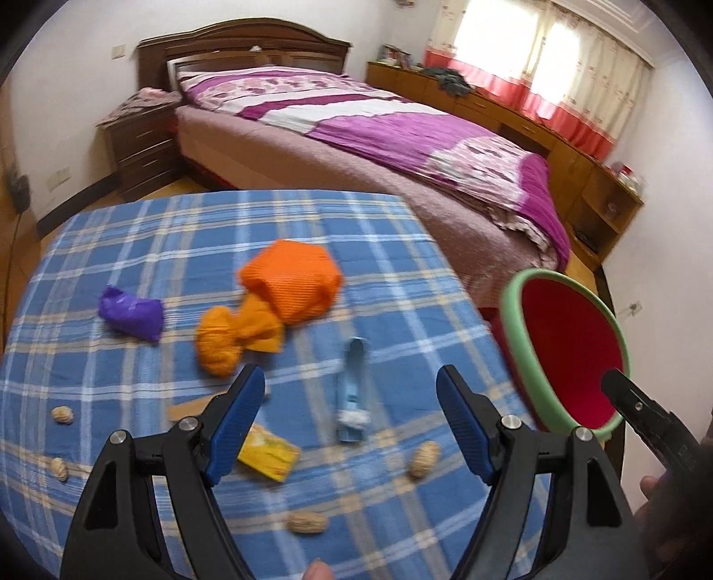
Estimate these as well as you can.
ok so the purple crumpled wrapper at (132, 312) and the yellow packet at (268, 455), which one is further away from the camera in this shot
Answer: Of the purple crumpled wrapper at (132, 312) and the yellow packet at (268, 455), the one farther from the camera is the purple crumpled wrapper.
Guess how far the light blue tube-like wrapper at (354, 388) is from the lens.
Answer: Looking through the camera, the light blue tube-like wrapper at (354, 388) is about 19.8 cm away.
The blue plaid tablecloth at (134, 232) — depth?
Answer: The depth of the blue plaid tablecloth at (134, 232) is 25.7 cm.
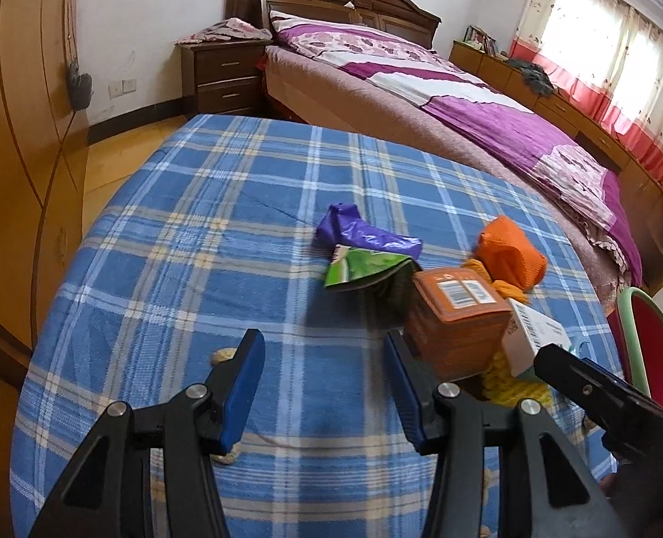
ok so the surface at (325, 400) and the surface at (551, 381), which one is further away from the camera in this shot
Answer: Of the surface at (325, 400) and the surface at (551, 381), the one farther from the camera is the surface at (325, 400).
Guess how far the green packet at (364, 268) is from the lens.
Answer: Looking through the camera, the green packet at (364, 268) is about 15.6 cm away.
The surface at (401, 340) — depth?
Answer: The depth of the surface at (401, 340) is 10.9 cm.
